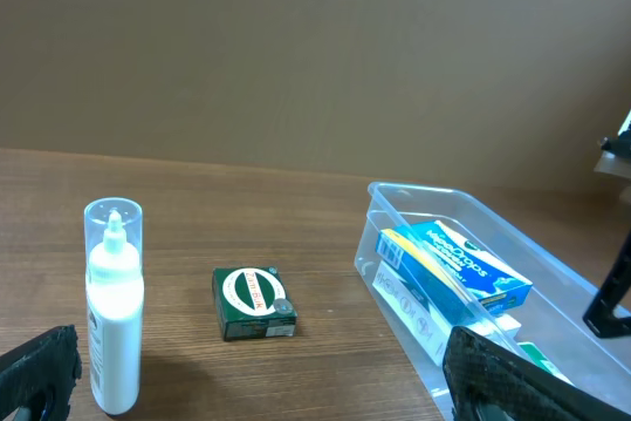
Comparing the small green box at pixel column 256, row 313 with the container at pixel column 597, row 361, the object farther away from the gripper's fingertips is the container.
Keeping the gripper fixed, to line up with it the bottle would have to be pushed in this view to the right.
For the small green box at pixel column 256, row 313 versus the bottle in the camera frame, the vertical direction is down.
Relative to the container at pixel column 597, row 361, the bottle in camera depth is closer.
